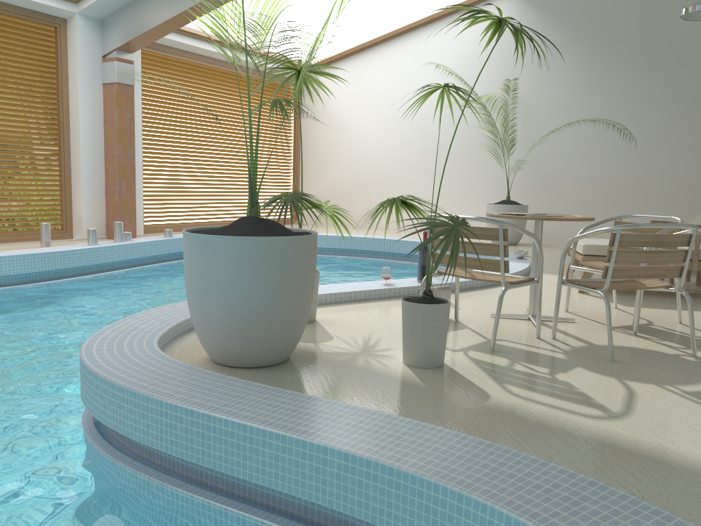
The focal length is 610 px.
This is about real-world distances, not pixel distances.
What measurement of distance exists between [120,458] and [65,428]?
478 millimetres

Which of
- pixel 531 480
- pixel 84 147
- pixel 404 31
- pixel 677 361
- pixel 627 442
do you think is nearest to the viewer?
pixel 531 480

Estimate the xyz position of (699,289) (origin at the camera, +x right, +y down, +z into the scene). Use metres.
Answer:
(3.30, 0.25, 5.75)

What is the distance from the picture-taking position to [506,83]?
10512mm

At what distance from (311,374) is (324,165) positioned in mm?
10147

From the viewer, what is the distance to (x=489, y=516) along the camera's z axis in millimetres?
1577

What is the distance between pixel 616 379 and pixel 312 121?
10634 millimetres

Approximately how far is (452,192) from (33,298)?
7.54 m

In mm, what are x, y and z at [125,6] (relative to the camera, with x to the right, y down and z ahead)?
(-3028, -3452, 8174)

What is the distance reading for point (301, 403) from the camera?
88.6 inches

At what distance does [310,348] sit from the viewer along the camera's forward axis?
3.30m

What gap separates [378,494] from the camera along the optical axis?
71.2 inches

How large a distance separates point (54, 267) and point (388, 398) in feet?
17.3

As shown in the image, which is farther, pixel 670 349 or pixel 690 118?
pixel 690 118

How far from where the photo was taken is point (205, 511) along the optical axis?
2116mm

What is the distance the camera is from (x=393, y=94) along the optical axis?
11.7 m

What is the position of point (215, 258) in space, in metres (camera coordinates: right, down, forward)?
(-0.61, -0.02, 2.72)

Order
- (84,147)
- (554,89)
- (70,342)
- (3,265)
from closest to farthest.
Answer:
1. (70,342)
2. (3,265)
3. (84,147)
4. (554,89)

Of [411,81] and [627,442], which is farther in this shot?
[411,81]

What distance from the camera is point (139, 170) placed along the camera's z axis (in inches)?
364

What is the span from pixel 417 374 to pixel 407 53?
9.67 metres

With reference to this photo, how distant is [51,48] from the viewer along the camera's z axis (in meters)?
8.39

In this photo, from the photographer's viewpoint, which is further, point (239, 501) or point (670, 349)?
point (670, 349)
